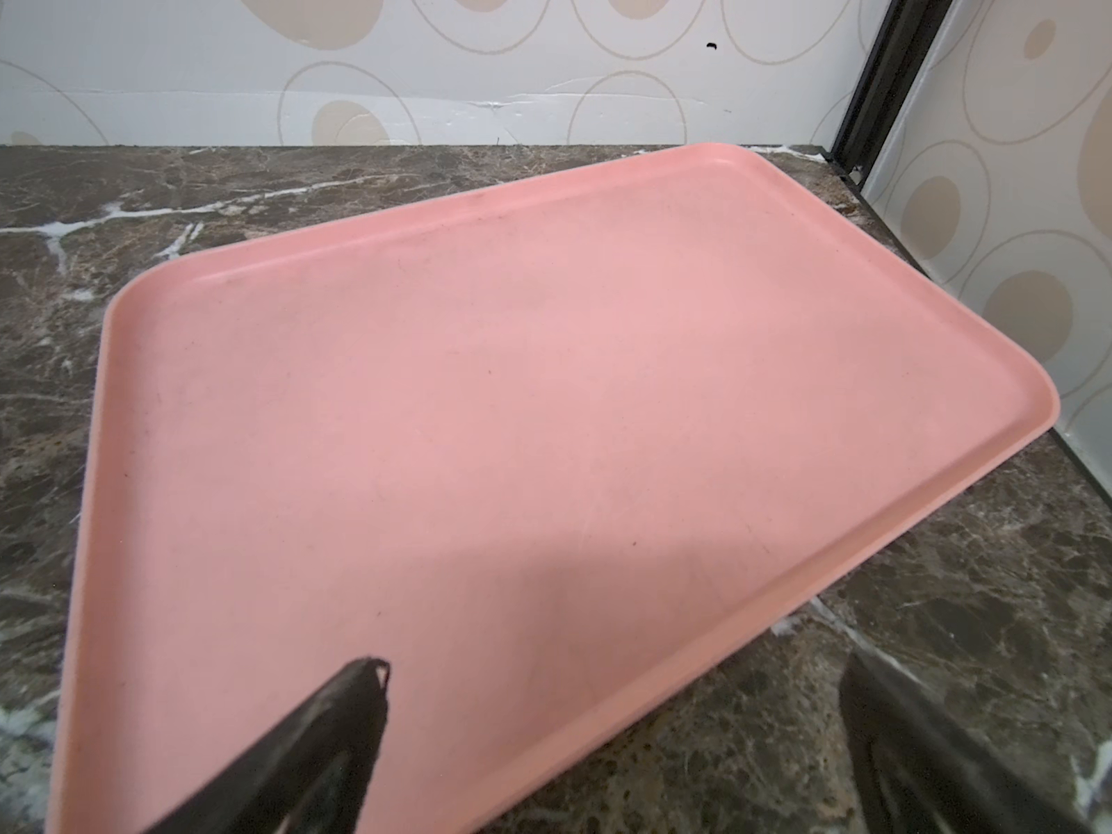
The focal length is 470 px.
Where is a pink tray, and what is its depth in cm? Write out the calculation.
Position in the image: (512, 436)
Edges: (73, 597), (1051, 384)
Size in pixels = √((1051 - 73)² + (597 - 384)²) = 1001 px
Physical size ≈ 38.6 cm
Depth = focal length × physical size / size in pixels = 470 × 38.6 / 1001 = 18.1 cm
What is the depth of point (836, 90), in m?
0.397
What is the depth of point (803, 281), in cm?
27.7
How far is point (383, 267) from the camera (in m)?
0.259
